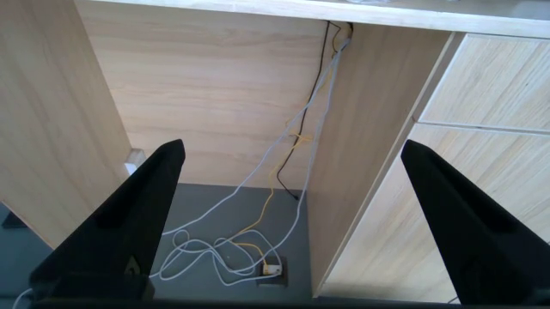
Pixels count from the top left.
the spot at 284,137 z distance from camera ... 1.04m.
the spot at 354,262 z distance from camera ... 0.73m.
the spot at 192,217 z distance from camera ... 1.14m.
